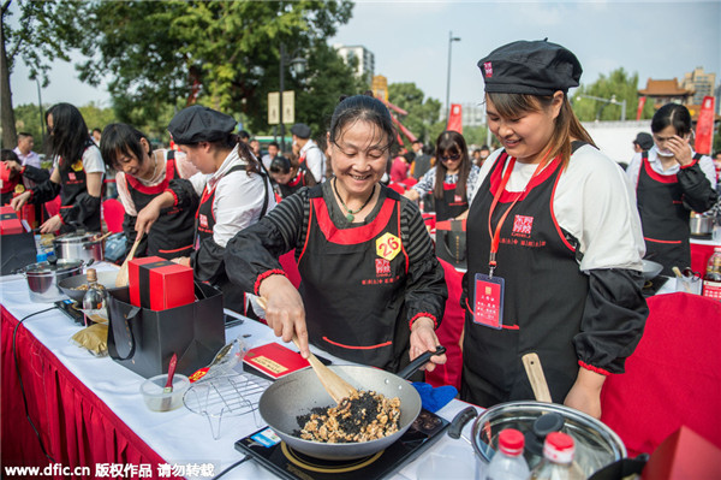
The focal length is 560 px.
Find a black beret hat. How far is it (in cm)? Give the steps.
Pixel: (530, 69)
Edges: (478, 67), (581, 67)
Apparent span = 581 - 478 = 103 px
True span: about 23.6 cm
Depth = focal length * true span / apparent span = 560 * 23.6 / 103 = 128.3 cm
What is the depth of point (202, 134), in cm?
223.2
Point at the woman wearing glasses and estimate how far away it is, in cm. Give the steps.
Pixel: (347, 254)
Edges: (338, 105), (359, 362)
Apparent span = sqrt((359 - 338)^2 + (362 - 105)^2) = 258 px
True span: about 77.2 cm
Depth = focal length * true span / apparent span = 560 * 77.2 / 258 = 167.6 cm
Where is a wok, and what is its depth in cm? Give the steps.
Pixel: (314, 395)
Edges: (263, 419), (417, 392)
Apparent span = sqrt((417 - 263)^2 + (419 - 392)^2) = 156 px
True span: about 35.5 cm
Depth = focal length * true span / apparent span = 560 * 35.5 / 156 = 127.4 cm
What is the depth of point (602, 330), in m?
1.260
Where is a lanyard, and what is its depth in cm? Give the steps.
Pixel: (493, 205)
Edges: (488, 276), (514, 158)
Apparent span = sqrt((514 - 488)^2 + (276 - 158)^2) = 121 px
True span: about 31.3 cm
Depth = focal length * true span / apparent span = 560 * 31.3 / 121 = 144.9 cm
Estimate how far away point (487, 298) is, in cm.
147.9
